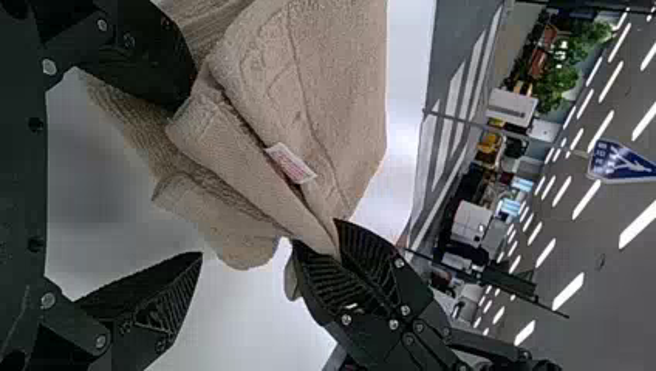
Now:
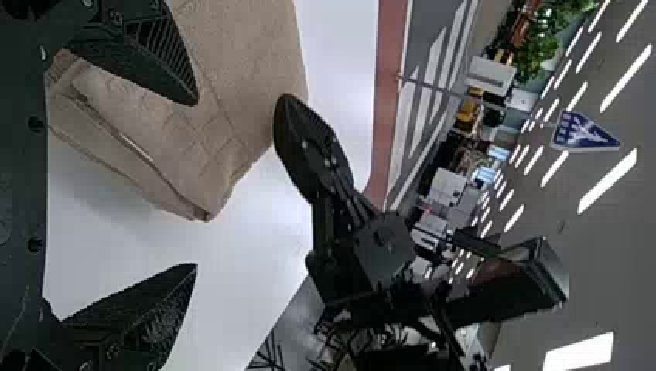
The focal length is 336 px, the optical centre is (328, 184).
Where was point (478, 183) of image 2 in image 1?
[503, 215]
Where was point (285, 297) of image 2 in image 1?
[323, 356]
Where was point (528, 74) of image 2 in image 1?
[549, 105]
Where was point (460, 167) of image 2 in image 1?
[484, 200]
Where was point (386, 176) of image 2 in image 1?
hidden
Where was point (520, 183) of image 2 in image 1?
[548, 215]
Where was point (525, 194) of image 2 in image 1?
[555, 227]
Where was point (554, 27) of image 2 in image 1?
[572, 58]
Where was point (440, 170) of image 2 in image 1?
[463, 203]
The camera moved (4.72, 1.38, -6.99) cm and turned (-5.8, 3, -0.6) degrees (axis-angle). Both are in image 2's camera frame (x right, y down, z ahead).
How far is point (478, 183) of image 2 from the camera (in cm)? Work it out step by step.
In image 1: (503, 215)
Lens distortion: small
Corrected for the turn = (503, 215) rotated by (5.8, -3, 0.6) degrees = (480, 182)
Disparity in x = 480 - 478 = 2 px, too small to triangulate
Depth by eye ≈ 972.0 cm
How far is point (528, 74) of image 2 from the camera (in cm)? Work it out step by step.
In image 1: (549, 105)
Lens distortion: small
Corrected for the turn = (549, 105) rotated by (5.8, -3, 0.6) degrees = (531, 74)
Disparity in x = 531 - 528 = 3 px, too small to triangulate
Depth by eye ≈ 914.4 cm
